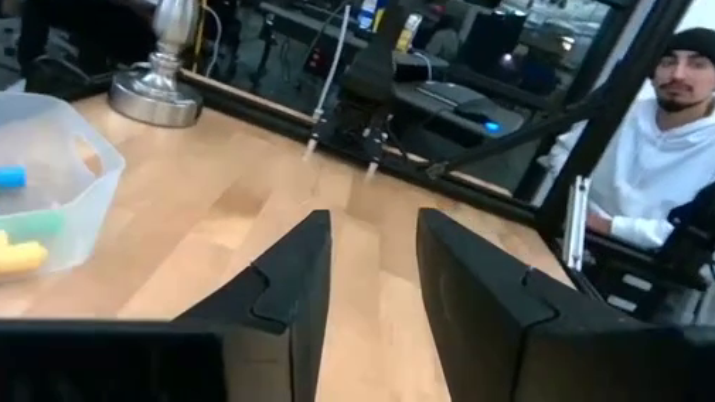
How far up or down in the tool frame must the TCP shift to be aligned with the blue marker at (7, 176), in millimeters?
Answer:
down by 91
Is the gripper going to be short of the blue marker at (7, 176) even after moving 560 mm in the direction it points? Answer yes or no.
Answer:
No
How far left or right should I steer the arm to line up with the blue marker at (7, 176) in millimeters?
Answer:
left by 273
